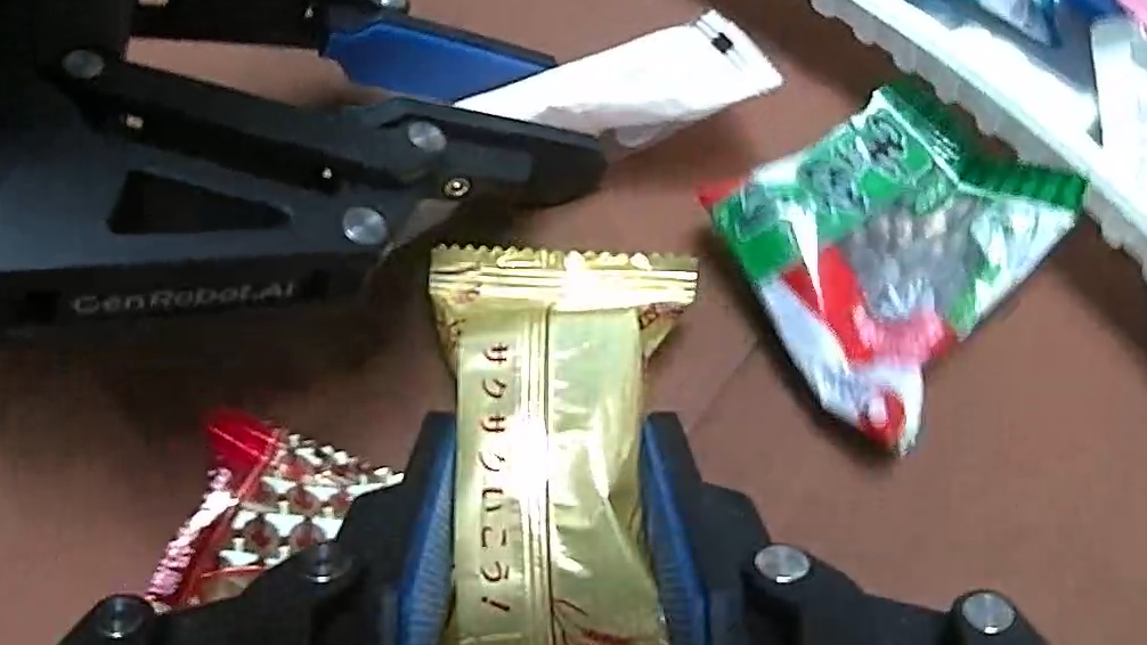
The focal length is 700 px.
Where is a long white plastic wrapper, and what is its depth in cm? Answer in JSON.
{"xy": [663, 81], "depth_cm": 14.0}
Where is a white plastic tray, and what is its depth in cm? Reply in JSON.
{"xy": [1031, 96], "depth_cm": 11.4}
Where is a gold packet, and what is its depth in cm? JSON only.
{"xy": [555, 631], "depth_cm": 8.8}
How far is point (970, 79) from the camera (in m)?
0.123
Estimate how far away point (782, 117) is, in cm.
15.7
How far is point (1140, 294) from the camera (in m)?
0.118
